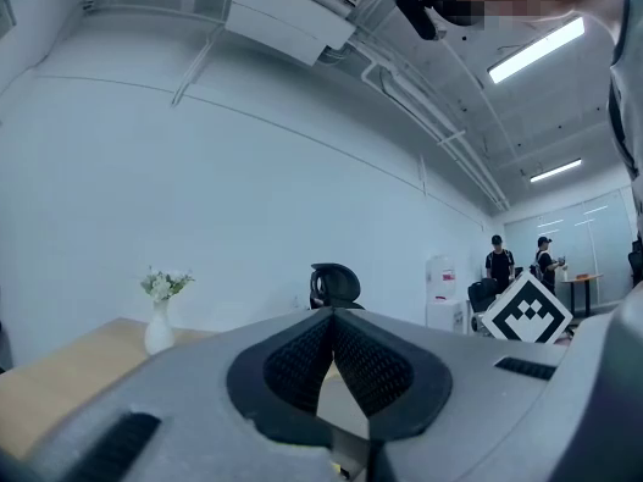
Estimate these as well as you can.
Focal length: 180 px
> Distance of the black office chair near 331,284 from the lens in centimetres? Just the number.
81.0
